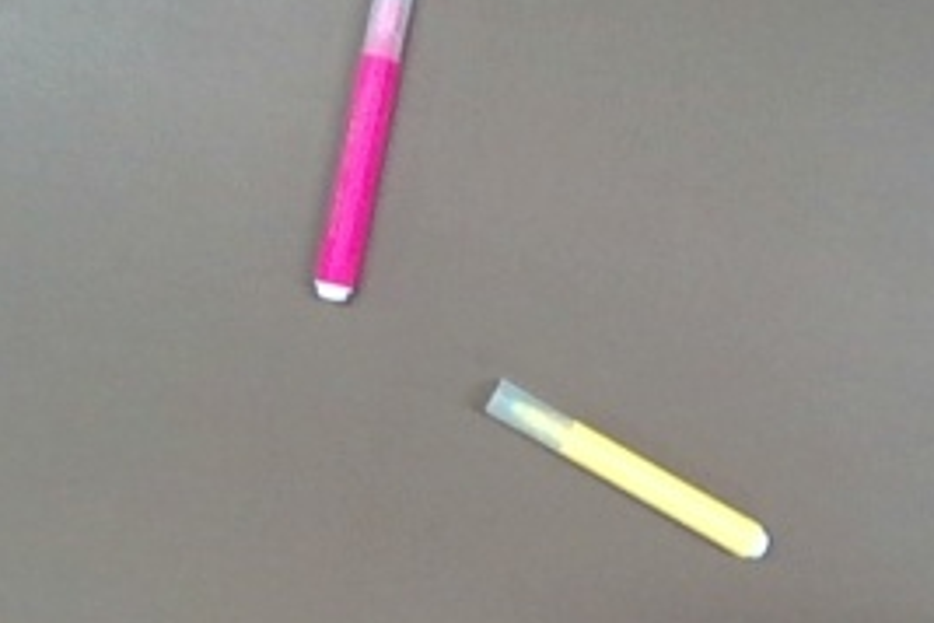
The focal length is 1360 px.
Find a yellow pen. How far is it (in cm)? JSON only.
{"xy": [526, 414], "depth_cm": 56.7}
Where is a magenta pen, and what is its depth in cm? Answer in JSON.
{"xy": [348, 225], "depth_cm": 54.7}
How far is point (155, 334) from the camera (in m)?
0.556
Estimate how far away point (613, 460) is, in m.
0.571
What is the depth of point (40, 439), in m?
0.560
